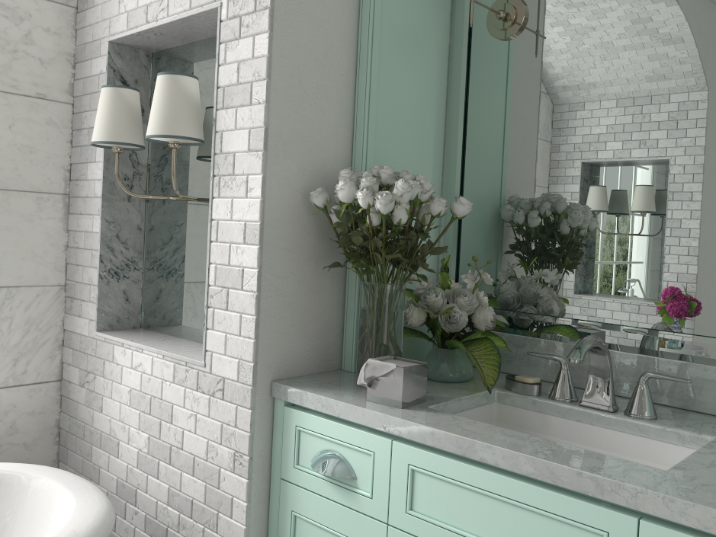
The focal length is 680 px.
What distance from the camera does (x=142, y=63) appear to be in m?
2.60

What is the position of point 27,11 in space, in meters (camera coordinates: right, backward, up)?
(-1.26, -2.53, 0.97)

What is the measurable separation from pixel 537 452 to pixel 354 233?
2.47 ft

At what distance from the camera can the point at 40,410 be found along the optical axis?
2.70m

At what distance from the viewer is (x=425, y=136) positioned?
234cm

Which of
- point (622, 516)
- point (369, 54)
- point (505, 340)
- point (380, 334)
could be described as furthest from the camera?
point (505, 340)

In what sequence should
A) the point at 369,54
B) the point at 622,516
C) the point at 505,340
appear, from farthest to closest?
the point at 505,340 > the point at 369,54 > the point at 622,516

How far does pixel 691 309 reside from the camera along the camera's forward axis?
1.88 meters

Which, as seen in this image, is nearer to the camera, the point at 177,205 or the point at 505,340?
the point at 505,340

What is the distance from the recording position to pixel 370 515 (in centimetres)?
173

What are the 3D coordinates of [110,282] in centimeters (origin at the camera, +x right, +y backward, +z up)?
(-94, -258, -5)

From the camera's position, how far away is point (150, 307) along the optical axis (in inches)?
104

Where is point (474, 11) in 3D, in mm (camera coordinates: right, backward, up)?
(410, -2347, 906)

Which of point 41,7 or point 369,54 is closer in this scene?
point 369,54

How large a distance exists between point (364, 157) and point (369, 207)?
1.23 feet

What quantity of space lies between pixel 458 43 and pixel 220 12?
0.85 meters

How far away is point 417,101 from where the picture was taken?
2.29m

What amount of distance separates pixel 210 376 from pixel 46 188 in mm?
1160

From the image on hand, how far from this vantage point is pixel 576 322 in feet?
6.86

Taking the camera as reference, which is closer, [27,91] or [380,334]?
[380,334]

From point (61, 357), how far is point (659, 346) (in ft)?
7.27

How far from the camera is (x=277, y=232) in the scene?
1.95 m

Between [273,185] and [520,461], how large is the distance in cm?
100
